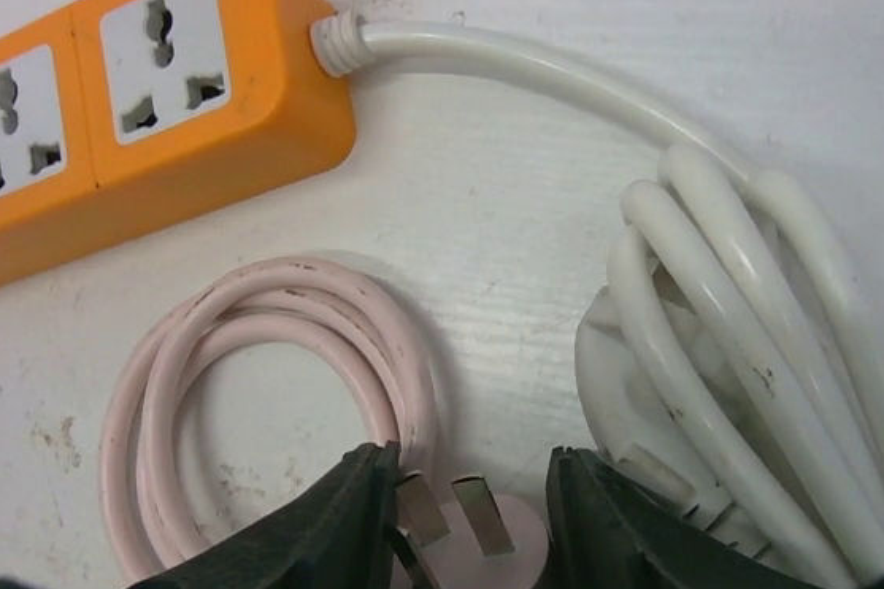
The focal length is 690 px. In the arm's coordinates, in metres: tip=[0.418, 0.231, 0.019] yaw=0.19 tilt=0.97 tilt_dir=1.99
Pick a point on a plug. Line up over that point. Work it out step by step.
Plug: pixel (470, 583)
Where the gripper would land: (491, 456)
Error right in the picture ≈ 0.007 m (measured parallel to the ground, though from here the point appears left of the landing spot)
Error up in the picture ≈ -0.021 m
Picture right, in the arm's axes = (cos(yaw), sin(yaw)) = (cos(0.19), sin(0.19)) = (0.982, 0.189)
Picture up, in the arm's axes = (-sin(yaw), cos(yaw)) = (-0.189, 0.982)
Move = error right × picture right + error up × picture up = 0.007 × (0.982, 0.189) + (-0.021) × (-0.189, 0.982) = (0.011, -0.019) m
New position = tip + move = (0.418, 0.231) + (0.011, -0.019) = (0.429, 0.212) m
Distance to move = √(0.011² + (-0.019)²) = 0.022 m
Already lined up (within 0.02 m)? 0.022 ≥ 0.02, so no
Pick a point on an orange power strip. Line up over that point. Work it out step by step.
Orange power strip: pixel (153, 107)
Where the gripper would land: (491, 456)
Error right in the picture ≈ -0.077 m
Error up in the picture ≈ 0.083 m
Picture right, in the arm's axes = (cos(yaw), sin(yaw)) = (cos(0.19), sin(0.19)) = (0.982, 0.189)
Picture up, in the arm's axes = (-sin(yaw), cos(yaw)) = (-0.189, 0.982)
Move = error right × picture right + error up × picture up = -0.077 × (0.982, 0.189) + 0.083 × (-0.189, 0.982) = (-0.091, 0.067) m
New position = tip + move = (0.418, 0.231) + (-0.091, 0.067) = (0.327, 0.298) m
Distance to move = √((-0.091)² + 0.067²) = 0.113 m
Already lined up (within 0.02 m)? 0.113 ≥ 0.02, so no
